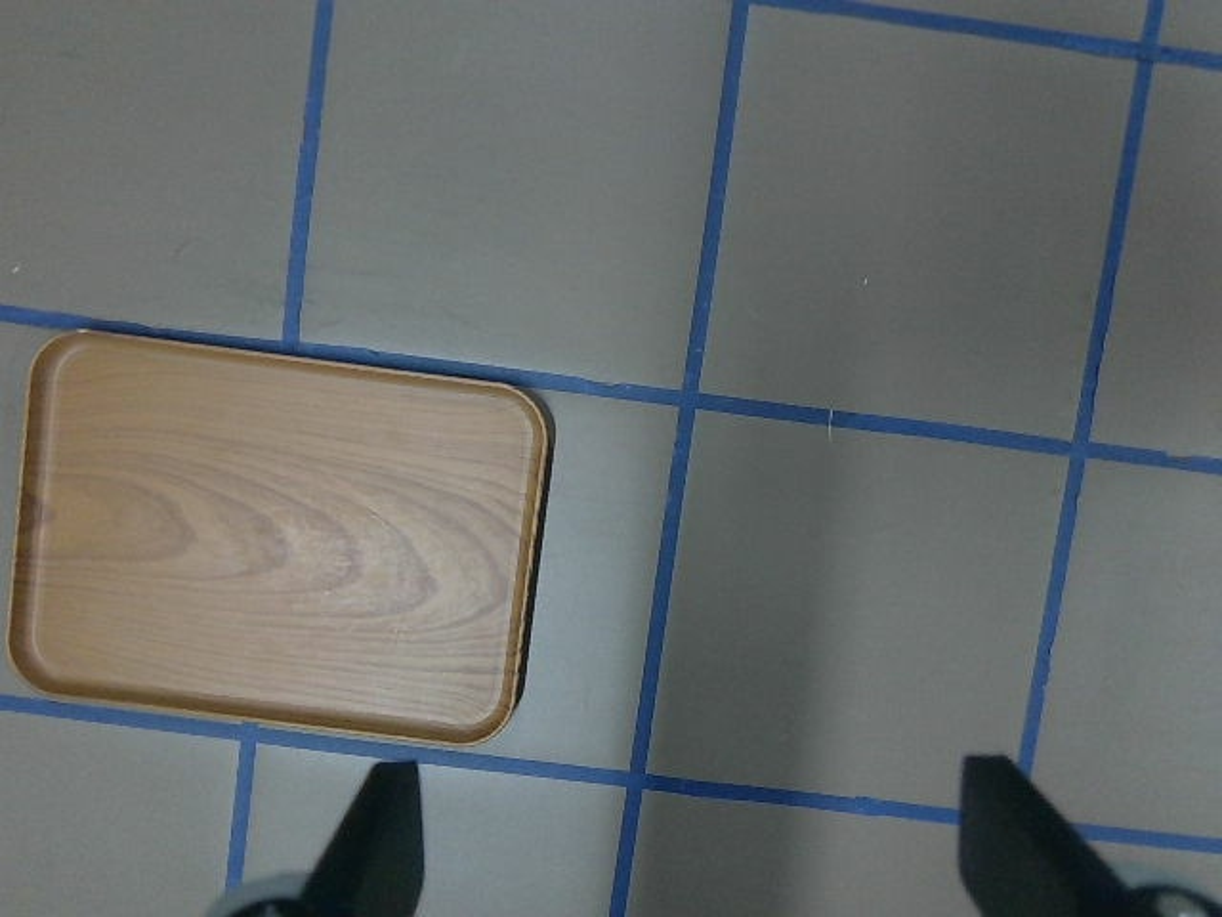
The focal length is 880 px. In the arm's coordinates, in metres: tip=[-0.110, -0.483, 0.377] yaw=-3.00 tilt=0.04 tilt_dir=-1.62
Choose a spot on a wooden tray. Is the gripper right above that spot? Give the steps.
Wooden tray: at (287, 539)
Going straight down, the gripper lands at: (631, 516)
Gap right in the picture ≈ -0.210 m
Gap up in the picture ≈ -0.013 m
Picture right, in the arm's axes = (cos(yaw), sin(yaw)) = (cos(-3.00), sin(-3.00)) = (-0.990, -0.141)
Picture up, in the arm's axes = (-sin(yaw), cos(yaw)) = (0.141, -0.990)
Move = gap right · picture right + gap up · picture up = -0.210 · (-0.990, -0.141) + (-0.013) · (0.141, -0.990) = (0.206, 0.042) m
Goal = tip + move = (-0.110, -0.483) + (0.206, 0.042) = (0.096, -0.441) m
Length of the move = √(0.206² + 0.042²) = 0.210 m
Lined up (within 0.02 m)? 0.210 ≥ 0.02, so no
